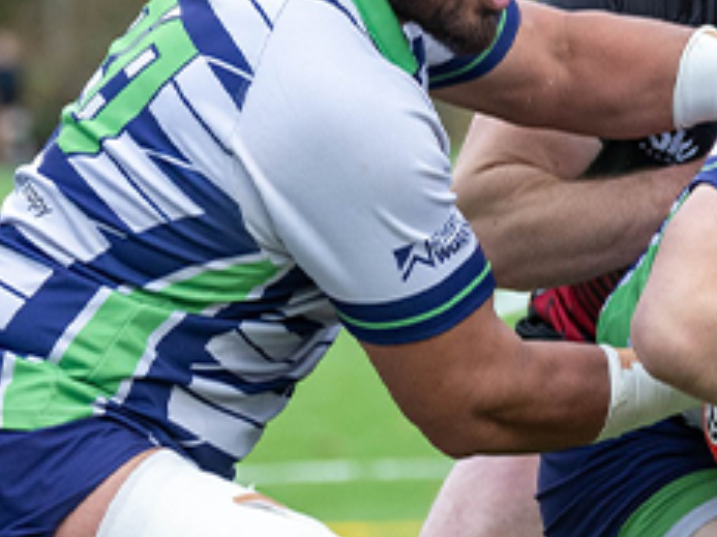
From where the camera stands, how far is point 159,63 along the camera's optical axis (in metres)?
7.72

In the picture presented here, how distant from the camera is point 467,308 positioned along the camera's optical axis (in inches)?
302

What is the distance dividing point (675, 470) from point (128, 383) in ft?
5.33

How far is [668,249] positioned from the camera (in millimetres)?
7894

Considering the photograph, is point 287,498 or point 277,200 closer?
point 277,200

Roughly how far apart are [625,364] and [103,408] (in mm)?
1045

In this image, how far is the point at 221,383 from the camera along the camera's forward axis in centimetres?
787

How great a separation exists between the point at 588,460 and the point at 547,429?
1.17 m

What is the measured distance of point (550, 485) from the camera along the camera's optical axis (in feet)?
30.6

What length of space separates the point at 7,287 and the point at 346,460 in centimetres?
1471

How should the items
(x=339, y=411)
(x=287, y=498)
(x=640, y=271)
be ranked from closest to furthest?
(x=640, y=271)
(x=287, y=498)
(x=339, y=411)

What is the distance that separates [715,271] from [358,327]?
556 mm

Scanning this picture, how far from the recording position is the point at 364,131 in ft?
24.3

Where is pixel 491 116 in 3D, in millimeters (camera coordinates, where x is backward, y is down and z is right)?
(-9559, -288, 253)

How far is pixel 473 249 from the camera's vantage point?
7733mm

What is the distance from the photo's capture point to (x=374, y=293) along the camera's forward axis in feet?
24.6

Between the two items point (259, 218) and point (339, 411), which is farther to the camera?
point (339, 411)

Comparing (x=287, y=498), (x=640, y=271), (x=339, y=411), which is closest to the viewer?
(x=640, y=271)

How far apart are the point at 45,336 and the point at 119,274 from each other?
0.15 m

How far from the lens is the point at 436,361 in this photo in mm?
7677

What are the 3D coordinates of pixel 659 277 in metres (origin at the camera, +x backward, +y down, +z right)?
(-7.82, 0.01, 0.47)

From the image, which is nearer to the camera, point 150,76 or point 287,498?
point 150,76

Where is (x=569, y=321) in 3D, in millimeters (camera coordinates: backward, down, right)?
(-10132, 106, 424)
